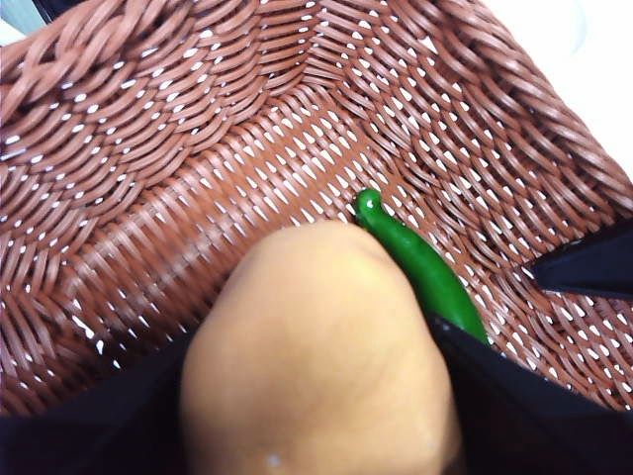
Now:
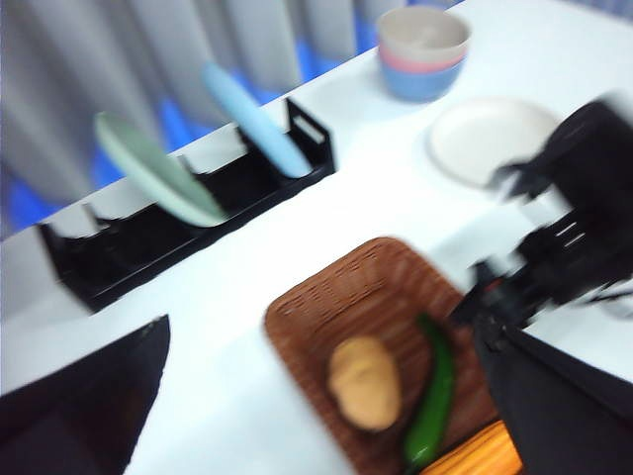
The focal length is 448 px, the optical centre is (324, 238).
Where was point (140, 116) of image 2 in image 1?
out of view
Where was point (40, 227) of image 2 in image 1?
out of view
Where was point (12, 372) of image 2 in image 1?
out of view
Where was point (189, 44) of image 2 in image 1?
out of view
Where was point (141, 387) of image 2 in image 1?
on the gripper
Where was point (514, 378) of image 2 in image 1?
on the gripper
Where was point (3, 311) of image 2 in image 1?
out of view
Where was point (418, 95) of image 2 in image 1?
out of view
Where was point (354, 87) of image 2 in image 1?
out of view
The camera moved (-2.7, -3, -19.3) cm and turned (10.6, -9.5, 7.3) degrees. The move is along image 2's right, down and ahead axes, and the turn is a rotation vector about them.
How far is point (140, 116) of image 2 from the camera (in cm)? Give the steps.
Match in image 1: out of view, so can't triangulate
Depth: about 71.0 cm
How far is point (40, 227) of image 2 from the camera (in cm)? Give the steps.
Match in image 1: out of view, so can't triangulate
Depth: about 59.4 cm
